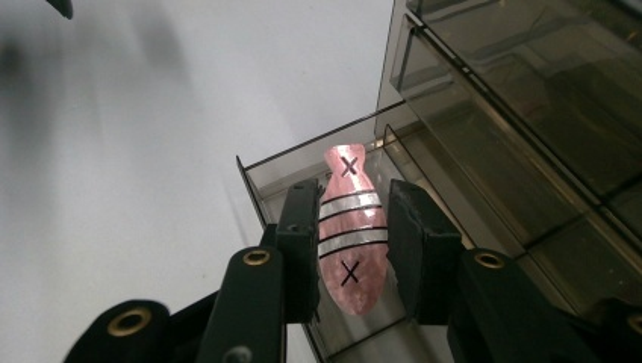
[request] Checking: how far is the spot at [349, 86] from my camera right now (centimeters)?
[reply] ~19.0 cm
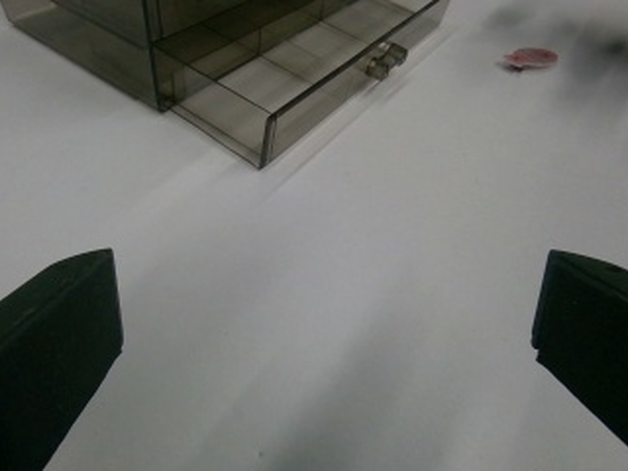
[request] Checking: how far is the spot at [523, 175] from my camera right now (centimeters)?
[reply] ~24.2 cm
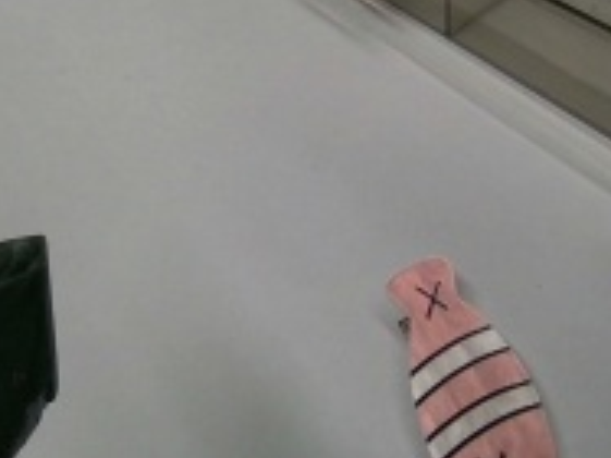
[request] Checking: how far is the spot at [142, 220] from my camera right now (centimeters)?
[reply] ~18.1 cm
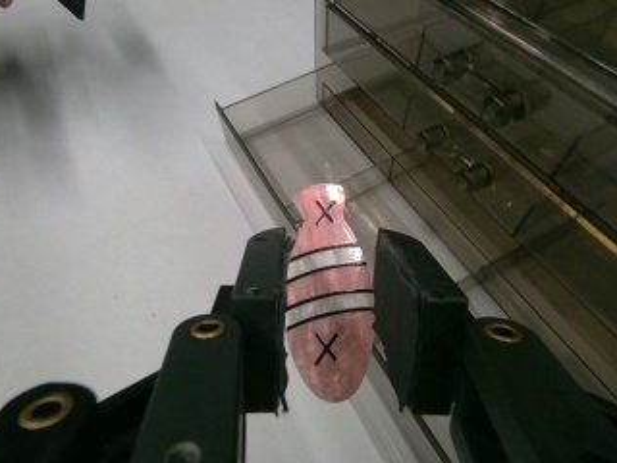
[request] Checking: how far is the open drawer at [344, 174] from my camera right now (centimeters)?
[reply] ~23.8 cm
